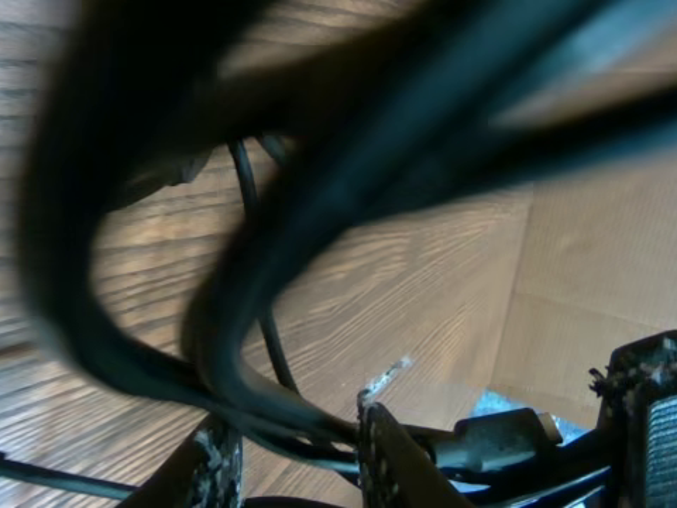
The distance from the camera to the point at (411, 357) is 17.6 inches.
Looking through the camera, the point at (76, 86) is about 4.9 inches away.
The picture puts the point at (10, 442) at a depth of 5.2 inches.
The segment joining the point at (10, 442) and the point at (85, 256) has a length of 2.4 inches.
When the point at (99, 474) and the point at (319, 390) are compared by camera distance, the farther is the point at (319, 390).
The estimated depth of the point at (92, 448) from the camera is 6.2 inches.
Taking depth into account, the point at (411, 357) and the point at (319, 390) are 6.7 inches apart.
